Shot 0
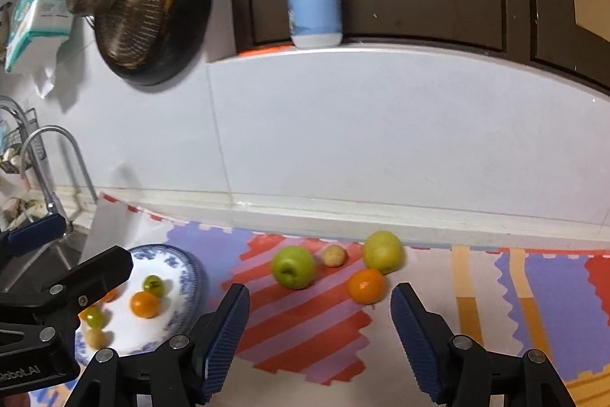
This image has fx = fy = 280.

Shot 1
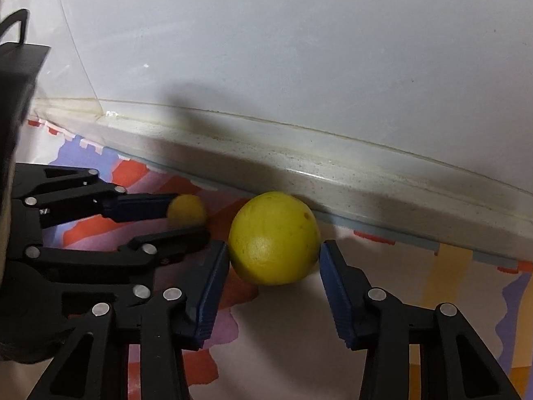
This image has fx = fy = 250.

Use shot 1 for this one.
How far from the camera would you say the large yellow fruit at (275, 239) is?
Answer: Maybe 4.2 in.
